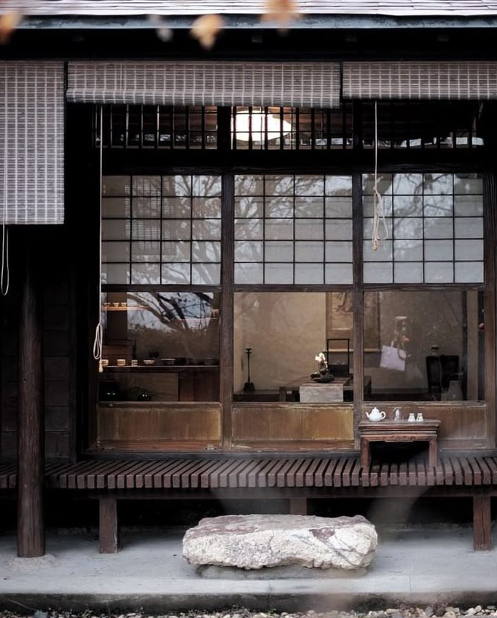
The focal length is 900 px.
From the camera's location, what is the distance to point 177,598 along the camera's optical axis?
7034 mm

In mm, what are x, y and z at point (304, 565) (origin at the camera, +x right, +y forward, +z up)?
(455, 7319, -2098)

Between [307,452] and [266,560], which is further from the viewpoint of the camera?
[307,452]

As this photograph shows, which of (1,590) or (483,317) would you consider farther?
(483,317)

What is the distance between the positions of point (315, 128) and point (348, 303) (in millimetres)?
1857

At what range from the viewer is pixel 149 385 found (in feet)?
31.1

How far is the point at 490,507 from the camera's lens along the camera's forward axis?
27.9 feet

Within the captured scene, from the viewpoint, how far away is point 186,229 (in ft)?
30.6

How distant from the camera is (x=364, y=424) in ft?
28.0

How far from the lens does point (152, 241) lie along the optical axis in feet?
30.7

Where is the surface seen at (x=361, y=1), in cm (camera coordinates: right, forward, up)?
(95, 751, 258)

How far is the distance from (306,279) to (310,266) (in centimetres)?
13

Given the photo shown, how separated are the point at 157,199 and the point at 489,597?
5005 mm

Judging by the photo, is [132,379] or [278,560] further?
[132,379]

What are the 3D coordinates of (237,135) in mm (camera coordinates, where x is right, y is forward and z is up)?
(-110, 9344, 1814)

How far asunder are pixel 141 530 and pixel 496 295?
14.2ft

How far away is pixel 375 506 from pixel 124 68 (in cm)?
485

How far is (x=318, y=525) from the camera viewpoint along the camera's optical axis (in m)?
7.36

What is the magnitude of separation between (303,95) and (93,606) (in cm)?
445

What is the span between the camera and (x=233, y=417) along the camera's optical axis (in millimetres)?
9178

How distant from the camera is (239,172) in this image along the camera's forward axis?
30.5 feet
